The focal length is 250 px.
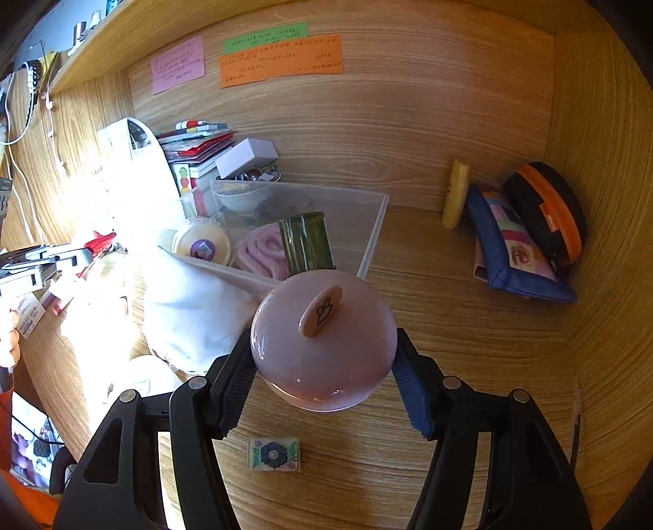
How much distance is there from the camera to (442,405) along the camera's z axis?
65 mm

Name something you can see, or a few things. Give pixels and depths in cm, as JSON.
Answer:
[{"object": "small floral tile", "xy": [274, 455], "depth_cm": 13.1}, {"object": "glossy pink round container", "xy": [351, 326], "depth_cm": 8.8}, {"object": "white round lid", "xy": [143, 379], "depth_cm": 14.9}]

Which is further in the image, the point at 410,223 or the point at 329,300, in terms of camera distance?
the point at 410,223

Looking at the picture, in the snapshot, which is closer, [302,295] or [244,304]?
[302,295]

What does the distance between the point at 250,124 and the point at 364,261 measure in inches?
13.11

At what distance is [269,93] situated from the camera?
0.31 meters

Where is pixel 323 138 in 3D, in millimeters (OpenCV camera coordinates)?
(0, -202, 348)

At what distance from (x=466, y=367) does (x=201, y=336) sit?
0.22 metres

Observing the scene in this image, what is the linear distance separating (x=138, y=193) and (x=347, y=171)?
37.2cm

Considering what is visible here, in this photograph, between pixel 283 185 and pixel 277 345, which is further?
pixel 283 185

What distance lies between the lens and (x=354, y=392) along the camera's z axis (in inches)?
3.22

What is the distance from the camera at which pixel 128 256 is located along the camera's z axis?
1.089 ft

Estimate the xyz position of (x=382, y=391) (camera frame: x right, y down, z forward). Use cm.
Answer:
(4.6, 9.4, 17.5)

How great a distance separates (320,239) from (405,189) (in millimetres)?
232

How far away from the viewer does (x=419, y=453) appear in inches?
5.25

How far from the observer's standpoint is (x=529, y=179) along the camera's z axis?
0.21 metres

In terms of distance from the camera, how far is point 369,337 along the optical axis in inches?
3.44

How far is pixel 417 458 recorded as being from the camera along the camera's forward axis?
131 mm
